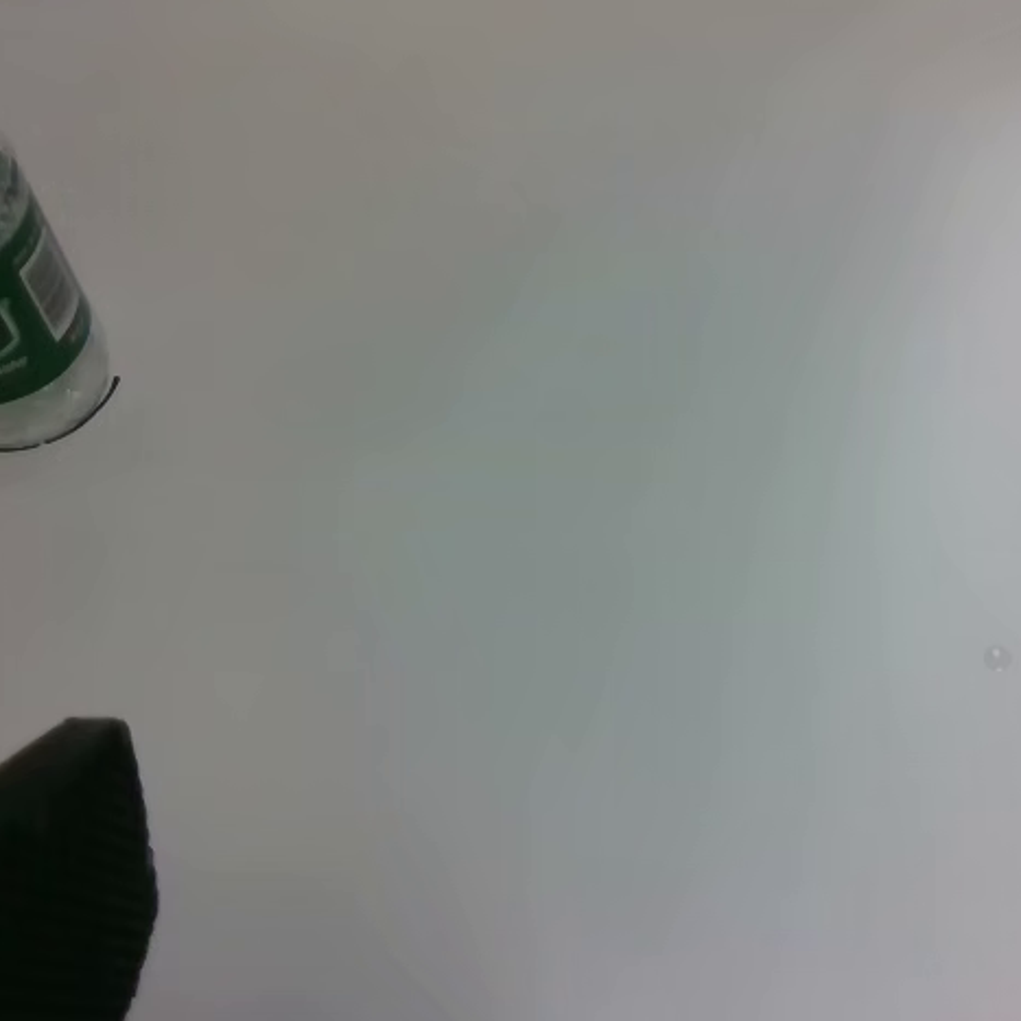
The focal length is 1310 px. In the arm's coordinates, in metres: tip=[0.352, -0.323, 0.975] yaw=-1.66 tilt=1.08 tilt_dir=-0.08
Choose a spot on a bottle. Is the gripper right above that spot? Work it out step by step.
Bottle: at (18, 344)
Where the gripper would land: below the picture
Offset right in the picture ~ -0.189 m
Offset up in the picture ~ 0.239 m
Picture right, in the arm's axes = (cos(yaw), sin(yaw)) = (cos(-1.66), sin(-1.66)) = (-0.089, -0.996)
Picture up, in the arm's axes = (-sin(yaw), cos(yaw)) = (0.996, -0.089)
Move = offset right * picture right + offset up * picture up = -0.189 * (-0.089, -0.996) + 0.239 * (0.996, -0.089) = (0.255, 0.167) m
New position = tip + move = (0.352, -0.323) + (0.255, 0.167) = (0.607, -0.156) m
Length of the move = sqrt(0.255**2 + 0.167**2) = 0.305 m
Lined up (within 0.02 m)? 0.305 >= 0.02, so no
